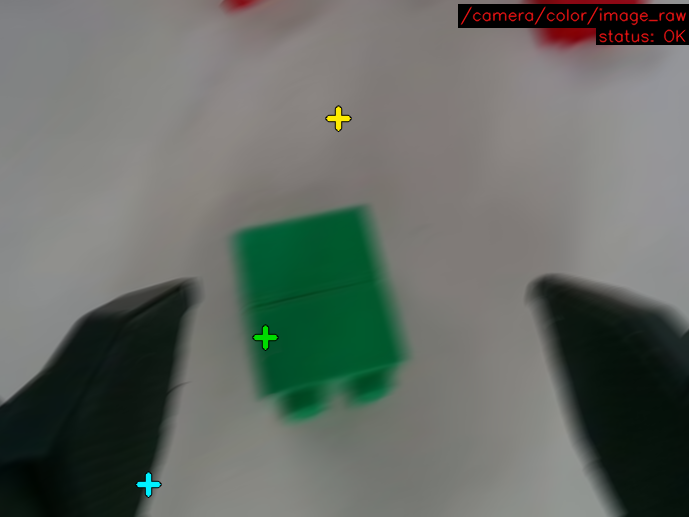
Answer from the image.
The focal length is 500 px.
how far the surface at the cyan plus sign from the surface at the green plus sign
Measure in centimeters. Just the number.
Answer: 3.8
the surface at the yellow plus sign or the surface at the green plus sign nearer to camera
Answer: surface at the green plus sign
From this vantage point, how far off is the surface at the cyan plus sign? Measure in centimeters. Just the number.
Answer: 7.9
